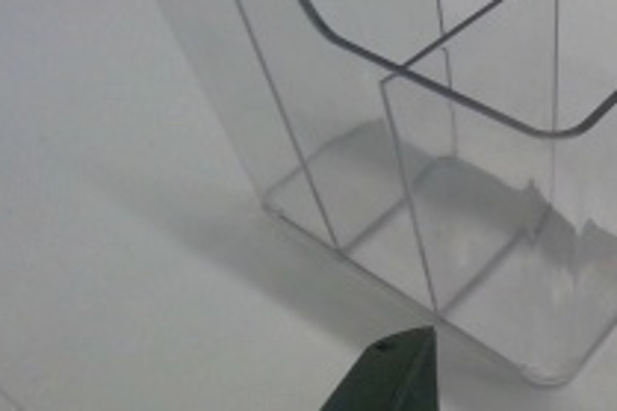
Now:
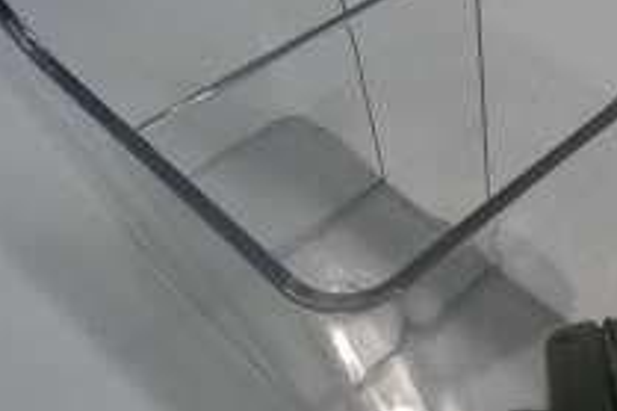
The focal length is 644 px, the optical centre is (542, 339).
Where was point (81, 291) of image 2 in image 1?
[36, 126]
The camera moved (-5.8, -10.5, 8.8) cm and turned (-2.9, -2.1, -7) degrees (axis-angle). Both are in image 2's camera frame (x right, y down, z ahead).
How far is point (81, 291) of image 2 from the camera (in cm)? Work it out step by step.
Same point in image 1: (36, 126)
Lens distortion: small
With the camera's turn undone = (36, 126) rotated by (2.9, 2.1, 7) degrees = (94, 37)
Shift in y = 37 - 291 = -254 px
Pixels from centre = 37 - 339 = -302 px
Depth = (focal length * move down - pixels from centre * move ahead) / shift = (644 * (-10.5) - (-302) * 8.8) / (-254) = (-6762 - (-2657.6)) / (-254) = -4104.4 / (-254) = 16.2 cm
